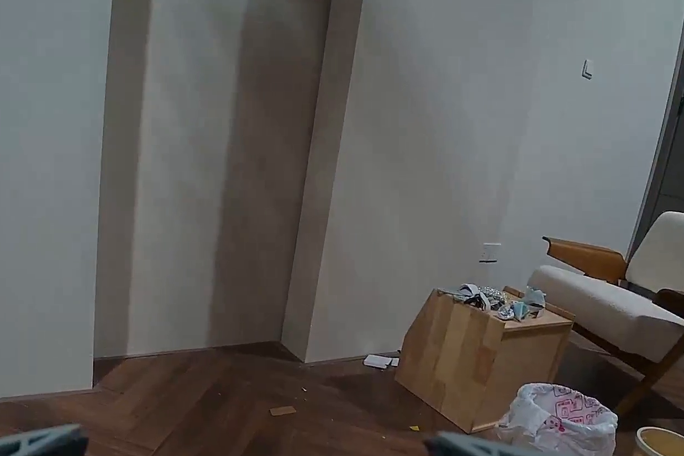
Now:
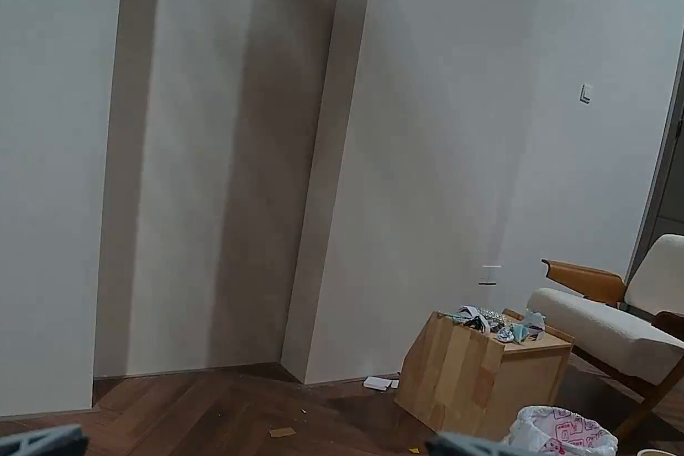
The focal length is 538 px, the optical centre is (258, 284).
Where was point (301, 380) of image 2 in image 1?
[301, 359]
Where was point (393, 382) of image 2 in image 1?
[394, 360]
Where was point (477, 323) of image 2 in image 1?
[478, 300]
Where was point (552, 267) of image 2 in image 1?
[553, 245]
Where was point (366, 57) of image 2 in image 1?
[366, 32]
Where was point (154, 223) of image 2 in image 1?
[153, 202]
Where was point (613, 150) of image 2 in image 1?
[615, 126]
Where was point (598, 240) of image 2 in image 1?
[599, 218]
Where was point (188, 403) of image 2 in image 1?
[188, 383]
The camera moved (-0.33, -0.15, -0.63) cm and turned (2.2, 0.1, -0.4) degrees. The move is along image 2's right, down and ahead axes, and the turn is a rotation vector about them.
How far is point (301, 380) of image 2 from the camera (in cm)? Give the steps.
In image 1: (301, 359)
Lens distortion: small
With the camera's turn undone = (301, 359) rotated by (-2.2, -0.1, 0.4) degrees = (300, 380)
Disparity in x = 300 − 301 = -1 px, too small to triangulate
Estimated depth ≈ 205.3 cm
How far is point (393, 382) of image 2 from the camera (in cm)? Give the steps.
In image 1: (394, 360)
Lens distortion: small
With the camera's turn undone = (394, 360) rotated by (-2.2, -0.1, 0.4) degrees = (393, 382)
Disparity in x = 393 − 393 = 0 px, too small to triangulate
Estimated depth ≈ 211.9 cm
